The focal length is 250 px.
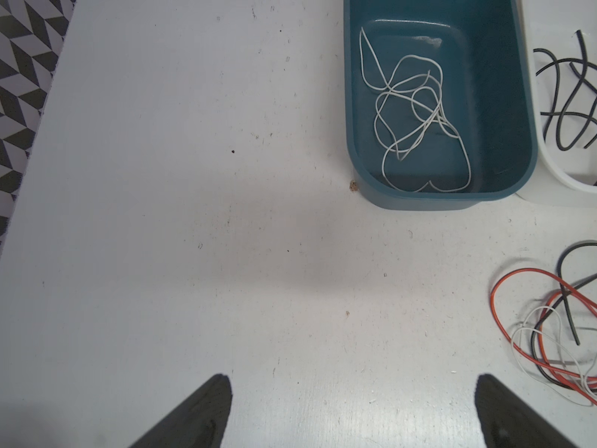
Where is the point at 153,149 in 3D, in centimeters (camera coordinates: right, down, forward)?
(-14.6, -7.0, 30.1)

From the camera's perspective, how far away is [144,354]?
0.245 meters

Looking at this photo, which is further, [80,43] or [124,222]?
[80,43]

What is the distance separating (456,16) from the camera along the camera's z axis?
28.1cm

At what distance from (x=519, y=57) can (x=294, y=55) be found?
0.777 ft

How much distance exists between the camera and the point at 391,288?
23.7 centimetres

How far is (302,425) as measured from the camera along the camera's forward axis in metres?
0.214

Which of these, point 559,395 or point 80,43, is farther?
point 80,43

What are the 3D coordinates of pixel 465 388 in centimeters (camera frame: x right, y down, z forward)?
(15.9, 14.7, 20.4)

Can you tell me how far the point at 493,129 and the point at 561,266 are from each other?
0.157m

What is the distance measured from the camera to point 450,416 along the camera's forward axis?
0.658 feet

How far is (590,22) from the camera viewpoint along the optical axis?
0.266m

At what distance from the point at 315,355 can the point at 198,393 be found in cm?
17.1

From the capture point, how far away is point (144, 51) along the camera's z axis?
336 millimetres

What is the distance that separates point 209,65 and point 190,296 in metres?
0.244

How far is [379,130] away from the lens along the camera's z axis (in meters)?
0.276

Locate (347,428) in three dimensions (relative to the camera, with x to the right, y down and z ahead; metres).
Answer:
(0.044, 0.172, 0.209)

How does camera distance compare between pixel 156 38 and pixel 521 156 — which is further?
pixel 156 38

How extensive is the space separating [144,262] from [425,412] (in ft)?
0.974

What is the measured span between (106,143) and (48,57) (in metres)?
0.133

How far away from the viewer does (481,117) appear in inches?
10.23
